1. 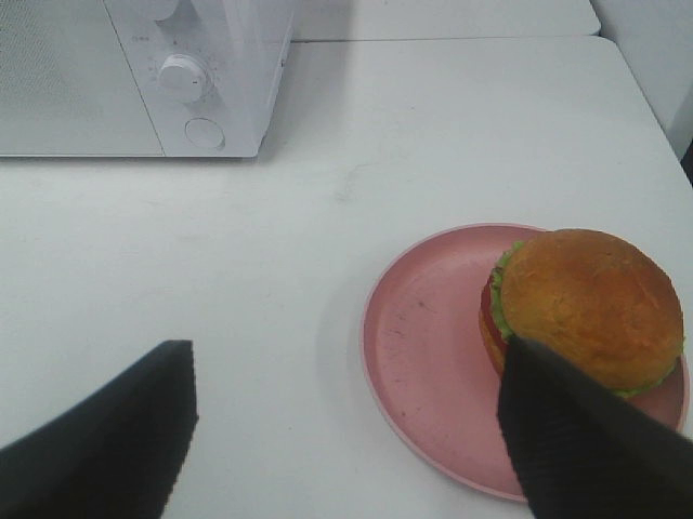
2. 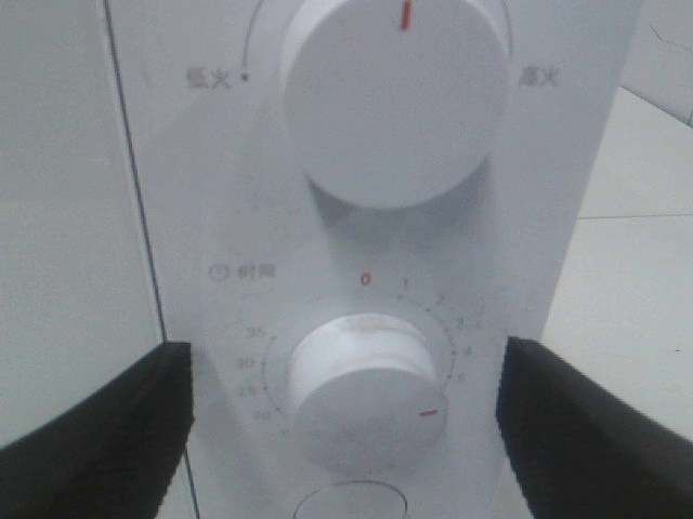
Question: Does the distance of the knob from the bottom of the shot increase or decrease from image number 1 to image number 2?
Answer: decrease

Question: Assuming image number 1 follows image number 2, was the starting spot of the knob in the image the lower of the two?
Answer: yes

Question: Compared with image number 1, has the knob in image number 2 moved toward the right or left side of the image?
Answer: right

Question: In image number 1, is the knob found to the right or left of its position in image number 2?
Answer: left

